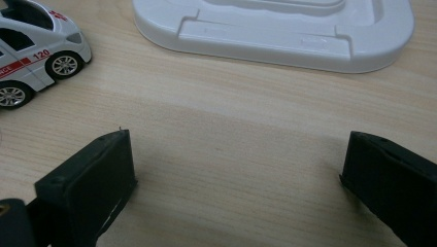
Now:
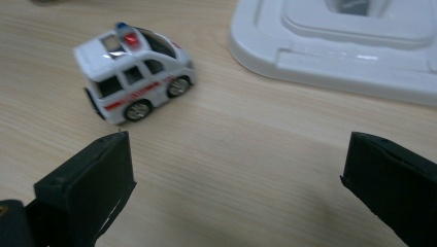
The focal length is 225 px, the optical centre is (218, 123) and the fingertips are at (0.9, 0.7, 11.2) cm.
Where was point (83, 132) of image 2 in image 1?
out of view
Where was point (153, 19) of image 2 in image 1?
out of view
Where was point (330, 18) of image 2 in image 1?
out of view
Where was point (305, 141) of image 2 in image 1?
[215, 119]
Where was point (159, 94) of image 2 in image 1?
[36, 74]
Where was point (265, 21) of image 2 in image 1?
out of view
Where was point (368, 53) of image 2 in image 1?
[280, 20]
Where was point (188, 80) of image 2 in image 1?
[78, 57]
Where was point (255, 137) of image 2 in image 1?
[154, 117]
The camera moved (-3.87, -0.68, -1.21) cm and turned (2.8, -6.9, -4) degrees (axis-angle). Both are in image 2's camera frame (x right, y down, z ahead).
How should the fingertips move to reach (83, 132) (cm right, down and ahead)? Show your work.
Same point in image 1: out of view, so can't triangulate
Depth by eye ~ 13.5 cm
Right of the camera = (x - centre x) * depth / focal length = (83 - 218) * 13.5 / 225 = -8.1 cm
Down from the camera = (y - centre y) * depth / focal length = (132 - 123) * 13.5 / 225 = 0.5 cm
From the fingertips = (right, down, depth) - fingertips = (-8.1, 0.5, 13.5) - (0.9, 0.7, 11.2) = (-9.0, -0.2, 2.3) cm
If I closed now, would that point be between the fingertips? no
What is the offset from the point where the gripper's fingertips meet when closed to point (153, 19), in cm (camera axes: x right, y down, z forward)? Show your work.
Same point in image 1: out of view, so can't triangulate
Depth by eye ~ 18.9 cm
Right of the camera = (x - centre x) * depth / focal length = (153 - 218) * 18.9 / 225 = -5.5 cm
Down from the camera = (y - centre y) * depth / focal length = (19 - 123) * 18.9 / 225 = -8.7 cm
From the fingertips = (right, down, depth) - fingertips = (-5.5, -8.7, 18.9) - (0.9, 0.7, 11.2) = (-6.4, -9.4, 7.7) cm
If I closed now, would that point be between the fingertips? no
